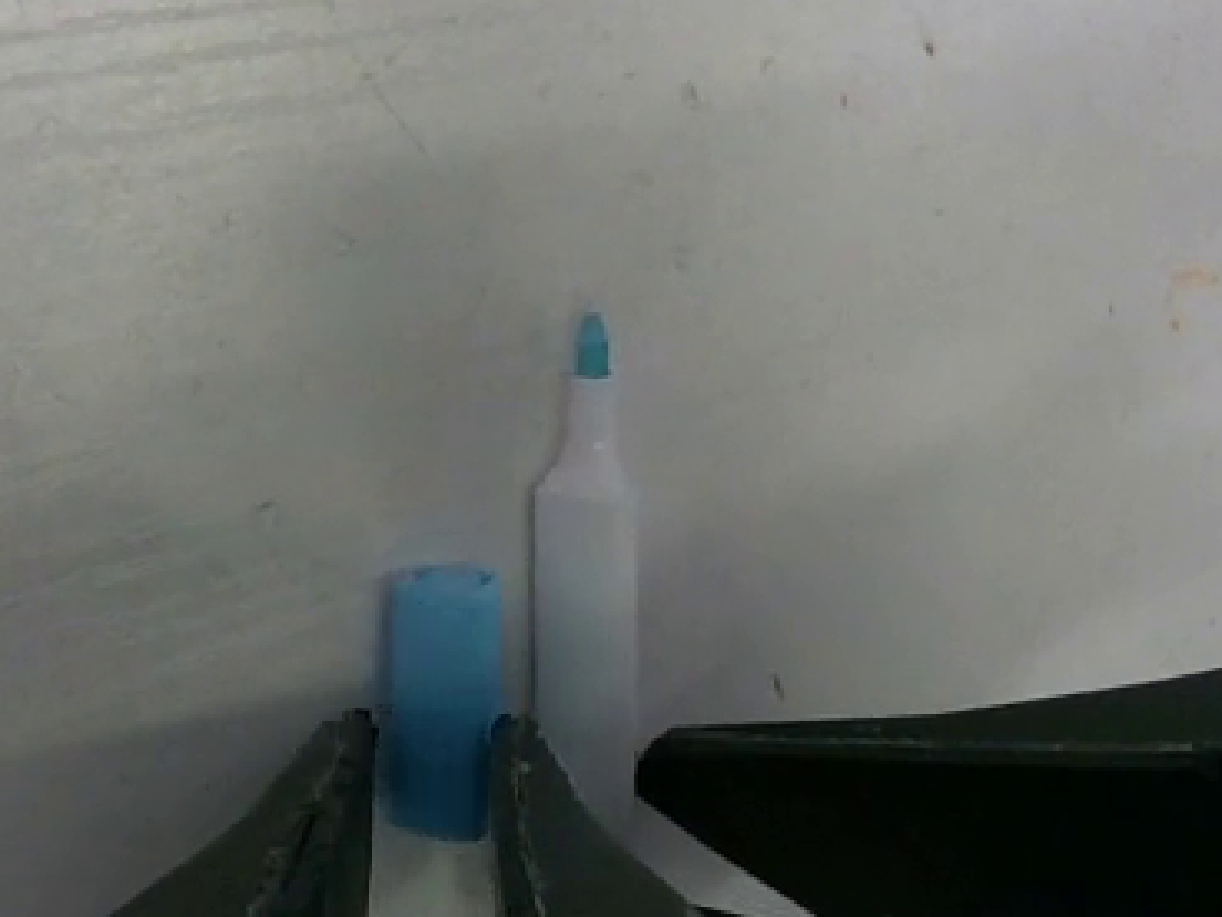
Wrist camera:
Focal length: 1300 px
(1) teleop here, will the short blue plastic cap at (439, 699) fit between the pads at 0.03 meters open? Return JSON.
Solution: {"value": true}
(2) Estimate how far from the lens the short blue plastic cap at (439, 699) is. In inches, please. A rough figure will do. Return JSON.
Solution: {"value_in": 6}
